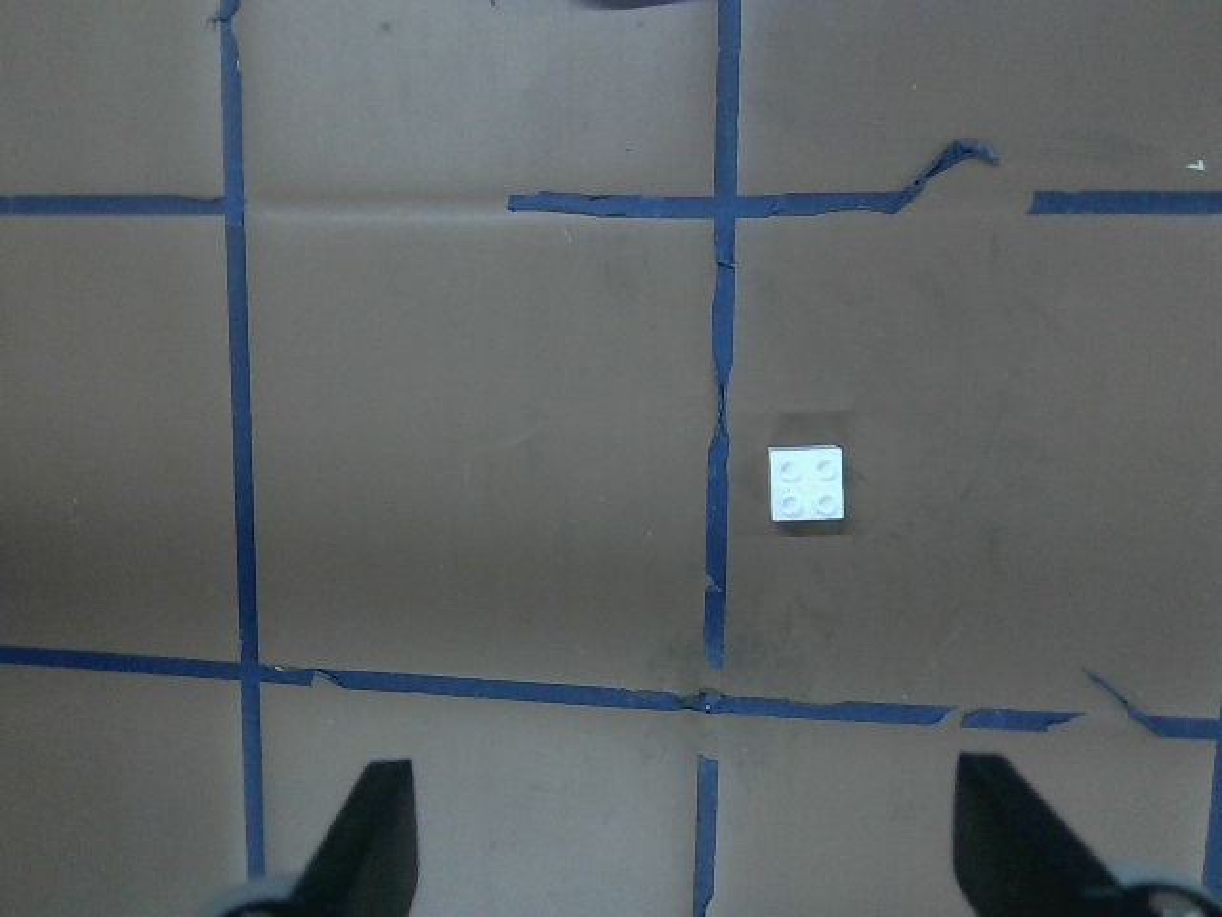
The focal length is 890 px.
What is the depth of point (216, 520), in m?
0.457
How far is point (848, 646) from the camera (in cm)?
42.5
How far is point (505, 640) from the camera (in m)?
0.446
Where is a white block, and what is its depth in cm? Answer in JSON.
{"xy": [804, 472], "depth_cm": 40.0}
